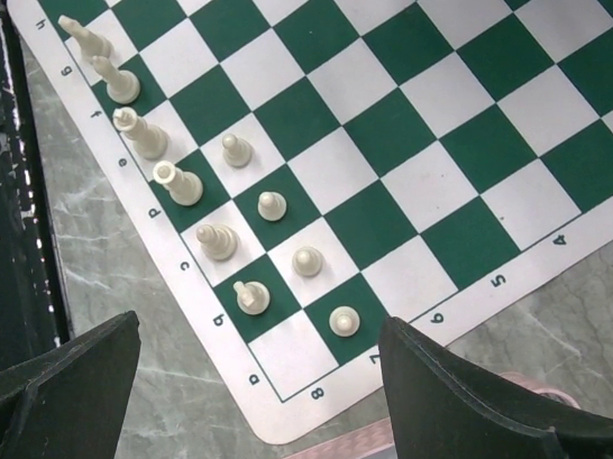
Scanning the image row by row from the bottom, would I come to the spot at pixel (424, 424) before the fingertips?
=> yes
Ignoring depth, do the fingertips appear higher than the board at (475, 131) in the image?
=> no
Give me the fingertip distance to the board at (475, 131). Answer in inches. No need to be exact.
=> 7 inches
